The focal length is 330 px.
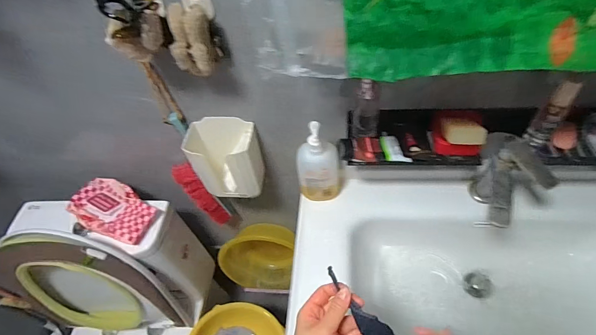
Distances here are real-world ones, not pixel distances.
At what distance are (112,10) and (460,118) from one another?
58.8 cm

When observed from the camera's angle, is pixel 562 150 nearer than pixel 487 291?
Yes

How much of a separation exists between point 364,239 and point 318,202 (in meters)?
0.137

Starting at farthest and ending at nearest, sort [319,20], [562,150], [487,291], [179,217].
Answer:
[179,217] > [487,291] > [562,150] > [319,20]

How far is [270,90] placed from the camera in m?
0.672

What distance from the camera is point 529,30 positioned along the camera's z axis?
35.5 centimetres

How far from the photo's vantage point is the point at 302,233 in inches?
27.48

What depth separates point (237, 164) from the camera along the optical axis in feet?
2.260

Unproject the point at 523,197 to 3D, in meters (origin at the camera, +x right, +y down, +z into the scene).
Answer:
(0.494, 0.066, 0.700)

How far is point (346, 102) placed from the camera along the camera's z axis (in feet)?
2.338

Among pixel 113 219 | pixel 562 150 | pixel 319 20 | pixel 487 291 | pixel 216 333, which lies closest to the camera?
pixel 319 20

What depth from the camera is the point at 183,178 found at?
0.818 meters

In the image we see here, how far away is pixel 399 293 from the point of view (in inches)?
28.61

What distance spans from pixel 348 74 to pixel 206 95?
1.223 feet

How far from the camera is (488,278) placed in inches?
28.30

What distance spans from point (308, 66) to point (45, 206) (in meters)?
0.873

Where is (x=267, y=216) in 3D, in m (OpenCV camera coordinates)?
(-0.093, 0.154, 1.038)

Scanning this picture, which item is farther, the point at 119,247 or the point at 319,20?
the point at 119,247

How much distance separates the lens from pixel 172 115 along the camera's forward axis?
699 millimetres

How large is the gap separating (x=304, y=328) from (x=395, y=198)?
48.0cm

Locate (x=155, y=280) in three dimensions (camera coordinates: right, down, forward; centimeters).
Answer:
(-35.5, 28.6, 84.9)

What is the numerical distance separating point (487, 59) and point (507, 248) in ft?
1.732

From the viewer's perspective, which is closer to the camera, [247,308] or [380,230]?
[380,230]
